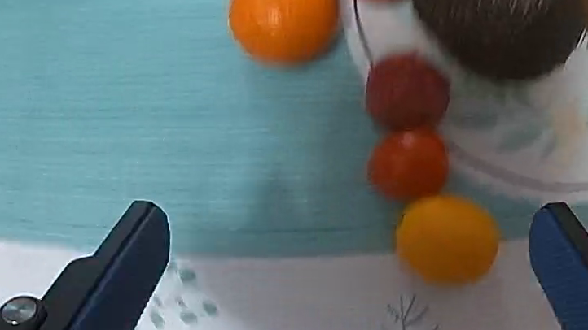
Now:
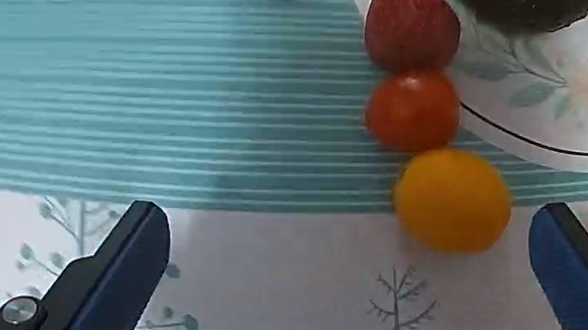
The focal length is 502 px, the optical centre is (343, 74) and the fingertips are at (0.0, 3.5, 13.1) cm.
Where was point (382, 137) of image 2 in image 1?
[383, 188]
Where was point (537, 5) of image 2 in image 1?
[517, 60]
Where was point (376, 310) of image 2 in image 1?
out of view
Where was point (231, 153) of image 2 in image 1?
[250, 205]
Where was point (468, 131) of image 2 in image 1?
[461, 176]
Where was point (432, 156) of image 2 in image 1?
[427, 202]
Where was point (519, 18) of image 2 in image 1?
[504, 71]
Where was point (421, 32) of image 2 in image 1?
[414, 97]
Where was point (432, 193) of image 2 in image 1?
[429, 234]
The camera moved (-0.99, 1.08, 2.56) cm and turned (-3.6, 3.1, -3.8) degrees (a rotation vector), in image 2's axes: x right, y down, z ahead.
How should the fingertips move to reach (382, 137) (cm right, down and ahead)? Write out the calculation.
Same point in image 1: (383, 188)
Lens distortion: small
Without the rotation = (383, 188) rotated by (3.6, -3.1, 3.8) degrees = (349, 156)
Shift in x = 349 - 382 = -33 px
Pixels from centre = 349 - 343 = 6 px
Depth = (focal length * move right - pixels from centre * move ahead) / shift = (502 * (-0.99) - 6 * 2.56) / (-33) = (-496.98 - 15.36) / (-33) = -512.34 / (-33) = 15.5 cm
Right of the camera = (x - centre x) * depth / focal length = (382 - 343) * 15.5 / 502 = 1.2 cm
Down from the camera = (y - centre y) * depth / focal length = (137 - 74) * 15.5 / 502 = 1.9 cm
From the fingertips = (right, down, depth) - fingertips = (1.2, 1.9, 15.5) - (0.0, 3.5, 13.1) = (1.2, -1.6, 2.4) cm
Is that point where the fingertips would close? no
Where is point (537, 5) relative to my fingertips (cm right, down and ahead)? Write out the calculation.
Same point in image 1: (517, 60)
Lens distortion: too large to triangulate
Estimated depth ≈ 16.0 cm
Right of the camera ≈ 6.6 cm
Down from the camera ≈ -2.4 cm
From the fingertips = (right, down, depth) - fingertips = (6.6, -2.4, 16.0) - (0.0, 3.5, 13.1) = (6.6, -5.9, 2.9) cm
Is that point where the fingertips would close? no
